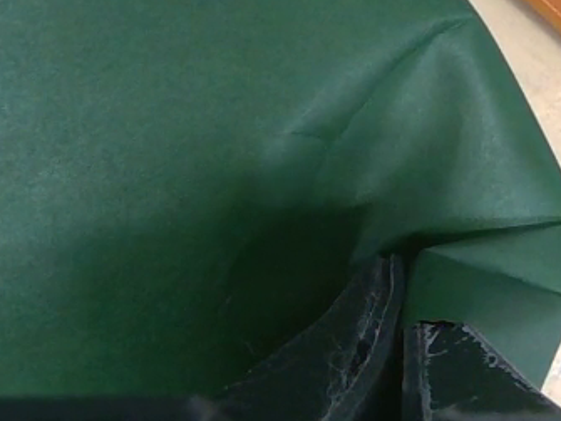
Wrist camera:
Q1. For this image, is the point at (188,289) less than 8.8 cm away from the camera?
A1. Nope

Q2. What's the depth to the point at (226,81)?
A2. 14.4 cm

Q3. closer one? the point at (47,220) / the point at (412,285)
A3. The point at (412,285)

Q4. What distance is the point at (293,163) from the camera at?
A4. 14.8 cm

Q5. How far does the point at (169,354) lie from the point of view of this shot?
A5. 15.4 cm

